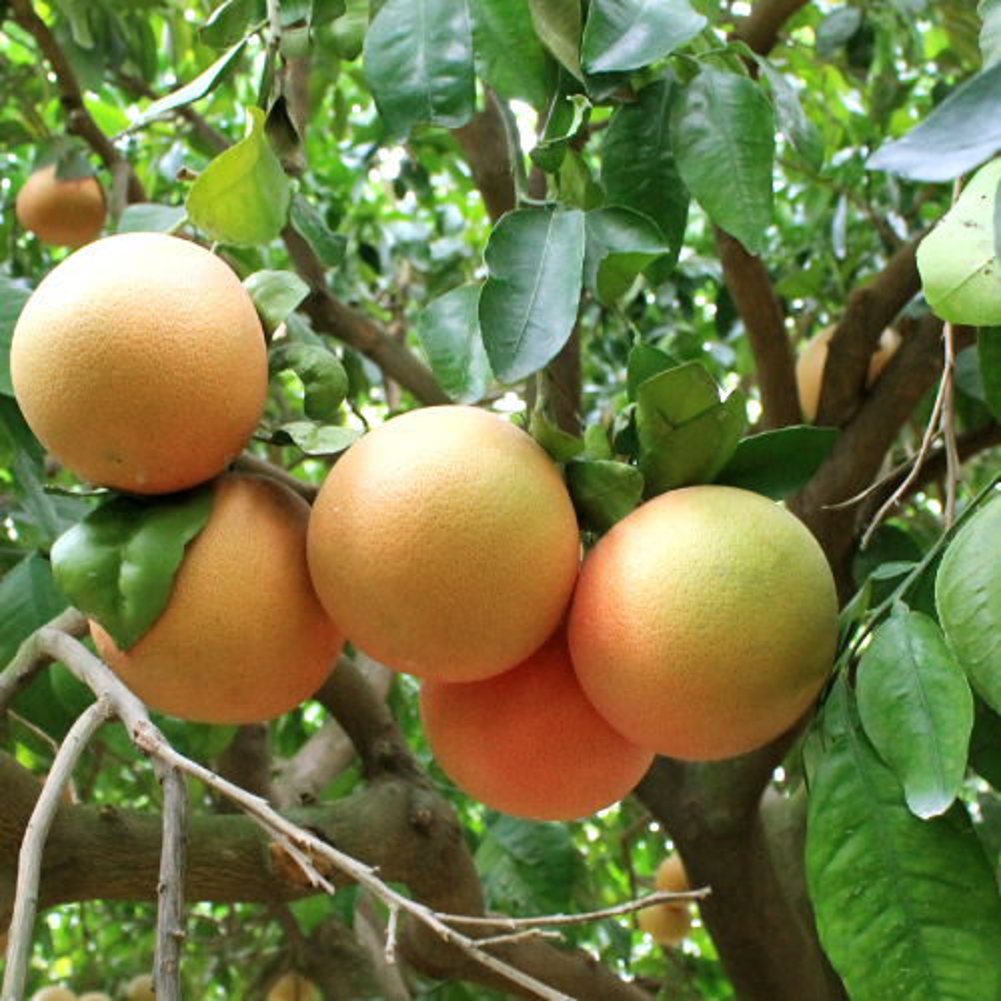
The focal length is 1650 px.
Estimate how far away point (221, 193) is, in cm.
74.0
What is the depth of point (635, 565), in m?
0.705
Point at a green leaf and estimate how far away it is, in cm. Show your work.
Location: (917, 709)
Endpoints: (897, 615), (937, 813)
Apparent span = sqrt((937 - 897)**2 + (813 - 615)**2) = 202 px
Actual span ~ 8.1 cm
Distance from the camera = focal length * actual span / apparent span = 1650 * 8.1 / 202 = 66.2 cm
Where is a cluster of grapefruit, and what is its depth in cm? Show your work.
Location: (421, 559)
Endpoints: (13, 373), (793, 721)
Apparent span = sqrt((793 - 13)**2 + (721 - 373)**2) = 854 px
Actual span ~ 36.9 cm
Distance from the camera = focal length * actual span / apparent span = 1650 * 36.9 / 854 = 71.3 cm
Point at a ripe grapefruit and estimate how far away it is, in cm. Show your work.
Location: (445, 545)
Endpoints: (393, 419), (497, 673)
Apparent span = sqrt((497 - 393)**2 + (673 - 419)**2) = 274 px
Actual span ~ 11.8 cm
Distance from the camera = focal length * actual span / apparent span = 1650 * 11.8 / 274 = 71.1 cm
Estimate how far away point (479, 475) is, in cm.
71.0
